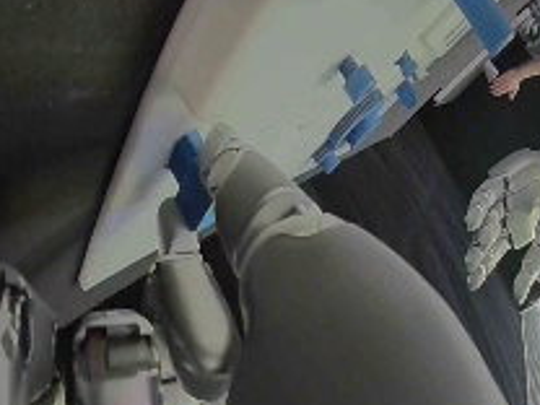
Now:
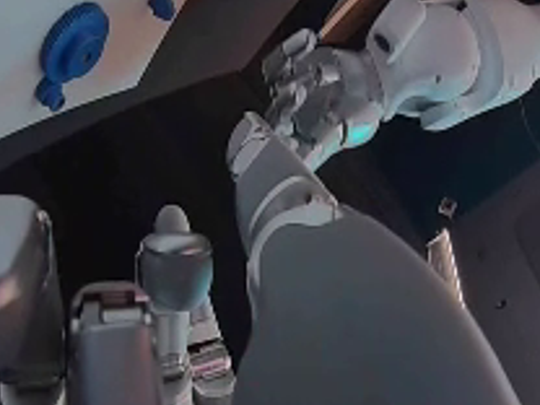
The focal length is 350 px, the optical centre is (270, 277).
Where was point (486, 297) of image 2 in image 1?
out of view
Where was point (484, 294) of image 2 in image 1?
out of view
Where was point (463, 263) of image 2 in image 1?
out of view
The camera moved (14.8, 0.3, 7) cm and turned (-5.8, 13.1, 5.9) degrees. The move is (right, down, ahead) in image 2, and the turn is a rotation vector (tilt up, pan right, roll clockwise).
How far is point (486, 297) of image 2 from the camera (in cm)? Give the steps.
In image 1: out of view, so can't triangulate
Depth by eye ≈ 203.5 cm
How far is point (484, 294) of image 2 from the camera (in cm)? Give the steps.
In image 1: out of view, so can't triangulate
Depth by eye ≈ 205.9 cm
